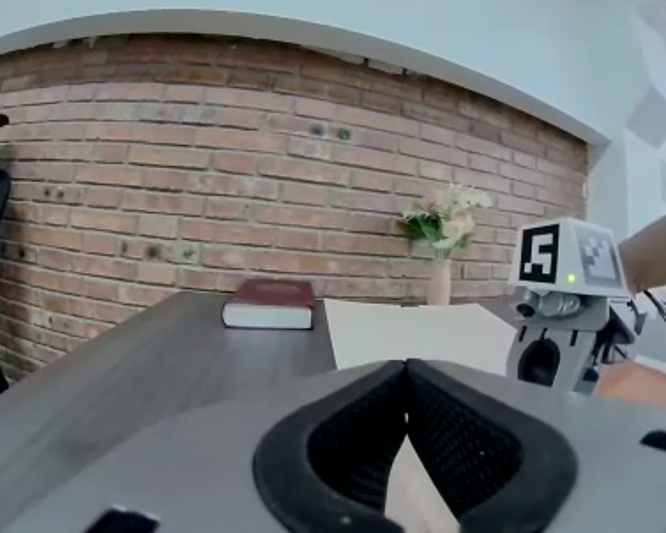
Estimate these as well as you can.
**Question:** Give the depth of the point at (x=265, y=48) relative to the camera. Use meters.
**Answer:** ~0.622 m.

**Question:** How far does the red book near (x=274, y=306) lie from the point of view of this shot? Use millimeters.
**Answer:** ~493 mm.

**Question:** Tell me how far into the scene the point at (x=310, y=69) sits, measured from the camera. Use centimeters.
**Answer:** ~64.3 cm.

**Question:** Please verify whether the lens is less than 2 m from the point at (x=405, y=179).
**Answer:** Yep.

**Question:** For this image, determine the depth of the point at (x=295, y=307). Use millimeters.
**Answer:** ~495 mm.

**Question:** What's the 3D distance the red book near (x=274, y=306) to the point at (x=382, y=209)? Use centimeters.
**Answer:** ~39.7 cm.

